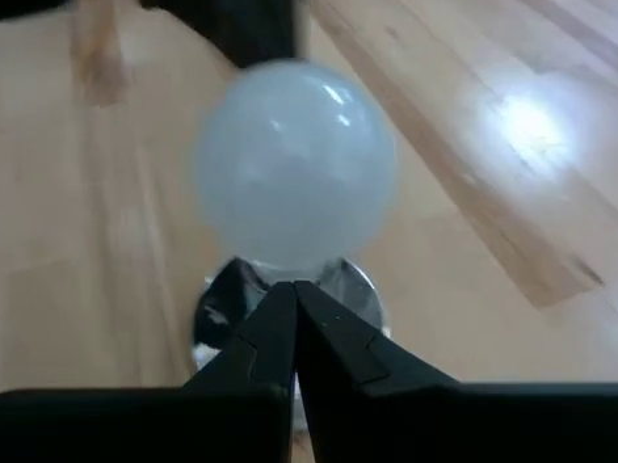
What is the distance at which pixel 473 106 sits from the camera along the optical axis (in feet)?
1.104

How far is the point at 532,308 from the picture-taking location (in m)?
0.239

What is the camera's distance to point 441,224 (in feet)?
0.885

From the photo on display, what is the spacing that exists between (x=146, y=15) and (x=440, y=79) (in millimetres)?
287

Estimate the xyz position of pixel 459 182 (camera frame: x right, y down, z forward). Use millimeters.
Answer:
(98, -32, 291)

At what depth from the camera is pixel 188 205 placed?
0.888ft

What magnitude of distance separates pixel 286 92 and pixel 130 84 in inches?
11.16

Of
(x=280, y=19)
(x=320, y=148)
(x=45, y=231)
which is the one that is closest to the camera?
(x=320, y=148)

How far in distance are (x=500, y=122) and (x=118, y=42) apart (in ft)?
1.095

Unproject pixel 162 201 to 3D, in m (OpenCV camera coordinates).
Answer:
(-0.096, -0.020, 0.271)

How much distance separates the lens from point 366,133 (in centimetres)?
11.8

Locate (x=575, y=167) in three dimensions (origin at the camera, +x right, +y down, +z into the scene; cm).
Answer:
(17.7, -4.3, 30.2)

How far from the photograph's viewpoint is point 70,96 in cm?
33.0

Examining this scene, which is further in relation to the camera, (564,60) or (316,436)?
(564,60)

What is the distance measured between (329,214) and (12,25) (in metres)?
0.452

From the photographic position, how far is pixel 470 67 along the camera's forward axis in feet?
1.200

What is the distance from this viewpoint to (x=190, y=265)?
245 millimetres

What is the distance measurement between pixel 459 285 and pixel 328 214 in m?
0.154

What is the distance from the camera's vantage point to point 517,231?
269 millimetres

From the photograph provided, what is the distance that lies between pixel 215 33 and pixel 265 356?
0.429 ft

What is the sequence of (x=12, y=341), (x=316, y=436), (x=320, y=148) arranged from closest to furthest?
1. (x=316, y=436)
2. (x=320, y=148)
3. (x=12, y=341)

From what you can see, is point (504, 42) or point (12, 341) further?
point (504, 42)

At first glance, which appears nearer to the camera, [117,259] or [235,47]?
[235,47]
